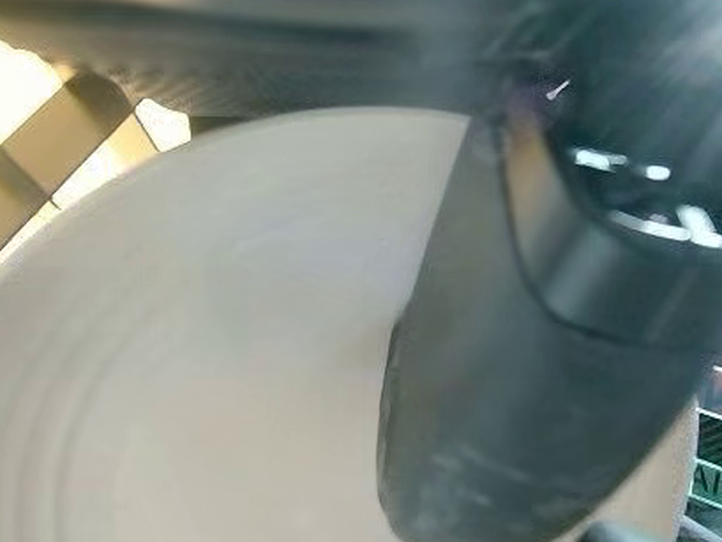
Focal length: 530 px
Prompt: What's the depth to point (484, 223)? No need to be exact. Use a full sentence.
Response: The image puts point (484, 223) at a depth of 6 centimetres.

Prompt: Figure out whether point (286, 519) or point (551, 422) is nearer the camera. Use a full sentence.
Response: Of point (551, 422) and point (286, 519), the shallower in depth is point (551, 422).

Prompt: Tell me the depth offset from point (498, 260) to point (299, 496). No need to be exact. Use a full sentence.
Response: The depth offset of point (299, 496) relative to point (498, 260) is 8 centimetres.

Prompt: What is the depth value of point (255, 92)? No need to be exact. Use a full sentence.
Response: Point (255, 92) is at a depth of 7 centimetres.

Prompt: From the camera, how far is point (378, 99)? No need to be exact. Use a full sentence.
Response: The image puts point (378, 99) at a depth of 7 centimetres.

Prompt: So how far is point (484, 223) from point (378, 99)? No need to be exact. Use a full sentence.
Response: As the crow flies, point (484, 223) to point (378, 99) is 2 centimetres.

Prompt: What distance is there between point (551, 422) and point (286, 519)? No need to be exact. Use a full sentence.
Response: Measured in 3D, the distance from point (551, 422) to point (286, 519) is 10 centimetres.

